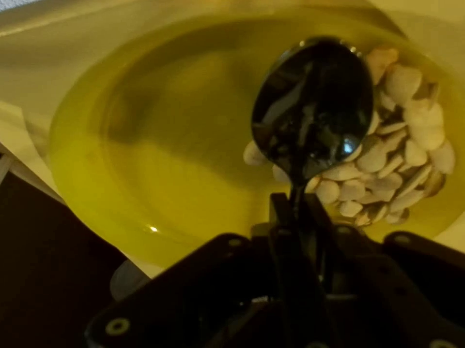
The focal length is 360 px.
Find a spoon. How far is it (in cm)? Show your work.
Pixel: (314, 103)
Endpoints: (267, 158), (360, 57)
Apparent size = sqrt((360 - 267)^2 + (158 - 57)^2) = 137 px
True size: about 4.8 cm
Depth = focal length * true size / apparent size = 360 * 4.8 / 137 = 12.6 cm
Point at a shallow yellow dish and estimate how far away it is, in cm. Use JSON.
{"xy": [159, 186], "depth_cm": 19.0}
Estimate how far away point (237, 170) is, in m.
0.177
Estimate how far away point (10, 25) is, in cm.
12.8
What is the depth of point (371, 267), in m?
0.099
